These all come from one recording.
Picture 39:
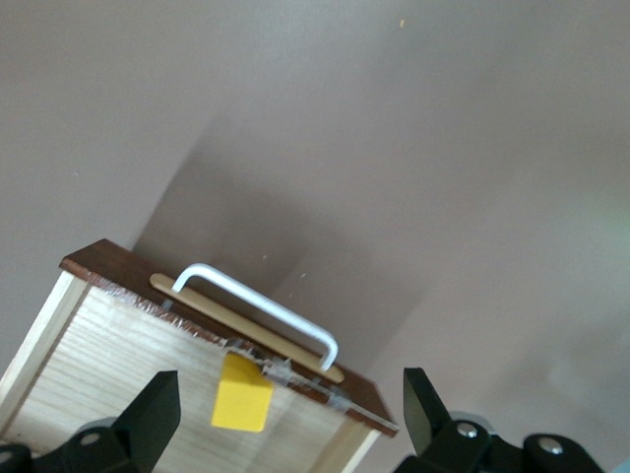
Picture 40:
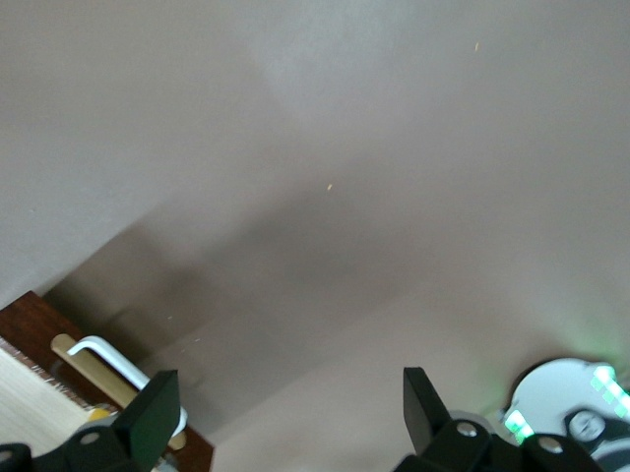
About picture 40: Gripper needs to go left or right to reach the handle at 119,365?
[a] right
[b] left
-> [b]
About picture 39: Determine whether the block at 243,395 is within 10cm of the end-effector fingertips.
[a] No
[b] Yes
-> [a]
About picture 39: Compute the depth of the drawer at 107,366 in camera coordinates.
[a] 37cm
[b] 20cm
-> [a]
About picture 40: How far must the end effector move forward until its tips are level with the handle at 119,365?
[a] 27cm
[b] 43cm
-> [a]
